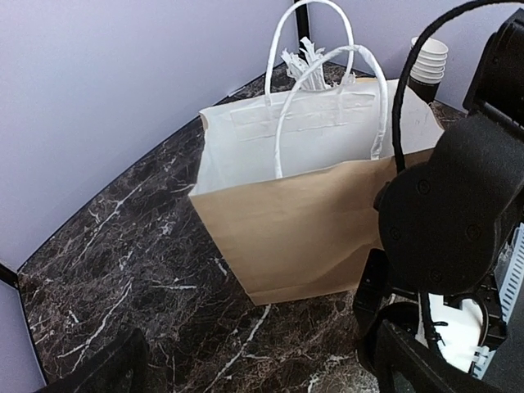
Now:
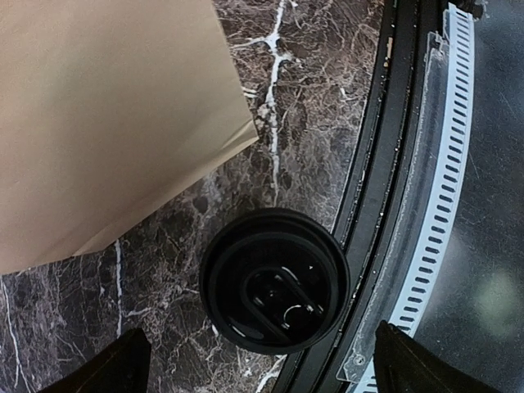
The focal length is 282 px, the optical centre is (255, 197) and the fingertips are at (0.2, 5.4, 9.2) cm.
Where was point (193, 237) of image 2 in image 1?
[326, 323]
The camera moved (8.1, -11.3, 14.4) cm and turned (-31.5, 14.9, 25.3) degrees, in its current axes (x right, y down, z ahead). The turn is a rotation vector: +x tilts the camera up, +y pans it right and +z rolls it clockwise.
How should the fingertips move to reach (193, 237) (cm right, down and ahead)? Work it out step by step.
Match in image 1: (326, 323)
Lens distortion: too large to triangulate
Depth by eye ≈ 27.0 cm
Right of the camera ≈ -6.1 cm
Down from the camera ≈ 3.9 cm
Offset = (right, down, depth) - fingertips = (-6.1, 3.9, 27.0) - (0.2, 5.4, 9.2) = (-6.3, -1.5, 17.8) cm
Between the fingers? no
